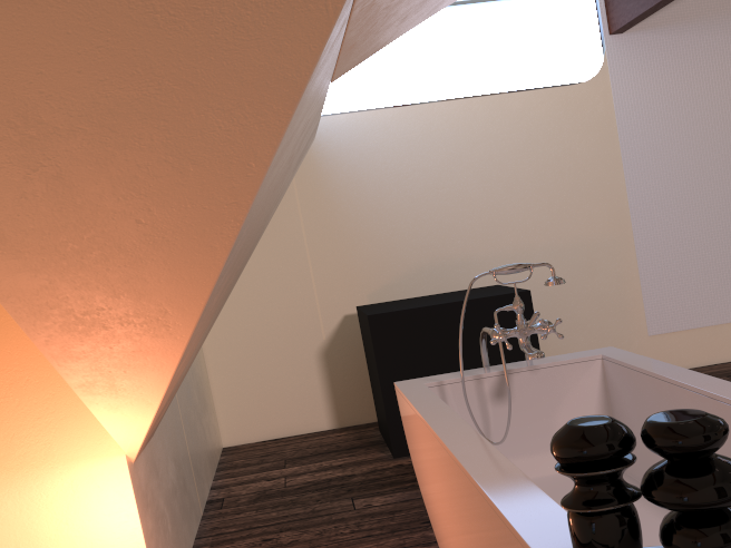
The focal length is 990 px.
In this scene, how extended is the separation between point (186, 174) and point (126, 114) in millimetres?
201

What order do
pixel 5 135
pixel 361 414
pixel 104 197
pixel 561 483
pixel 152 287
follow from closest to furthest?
1. pixel 5 135
2. pixel 104 197
3. pixel 152 287
4. pixel 561 483
5. pixel 361 414

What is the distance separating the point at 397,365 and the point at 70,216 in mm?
3335

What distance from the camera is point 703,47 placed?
634cm

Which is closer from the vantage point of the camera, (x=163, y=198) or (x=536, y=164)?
(x=163, y=198)

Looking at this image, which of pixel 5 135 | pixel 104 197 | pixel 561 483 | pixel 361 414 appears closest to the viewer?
pixel 5 135

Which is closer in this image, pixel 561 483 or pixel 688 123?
pixel 561 483

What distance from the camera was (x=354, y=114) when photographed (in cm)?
616

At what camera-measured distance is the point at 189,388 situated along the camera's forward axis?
5.11 meters

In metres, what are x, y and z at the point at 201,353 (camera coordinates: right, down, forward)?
(-0.98, 0.48, 6.00)

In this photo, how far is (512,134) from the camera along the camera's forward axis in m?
6.24

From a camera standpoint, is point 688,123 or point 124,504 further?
point 688,123

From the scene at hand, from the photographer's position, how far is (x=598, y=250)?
20.7 ft

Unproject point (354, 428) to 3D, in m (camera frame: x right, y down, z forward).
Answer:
(-0.07, 0.96, 6.13)

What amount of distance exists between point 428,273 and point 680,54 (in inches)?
85.0

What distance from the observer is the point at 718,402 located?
2.40 meters

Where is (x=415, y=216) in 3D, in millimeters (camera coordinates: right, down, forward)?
(312, -357, 6197)

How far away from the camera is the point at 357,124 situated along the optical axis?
6.17 metres

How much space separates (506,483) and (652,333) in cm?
473

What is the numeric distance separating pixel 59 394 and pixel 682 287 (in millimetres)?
4442

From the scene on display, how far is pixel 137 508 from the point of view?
10.3ft

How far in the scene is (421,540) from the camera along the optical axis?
3699 mm

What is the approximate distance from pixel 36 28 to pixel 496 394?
2.18 meters
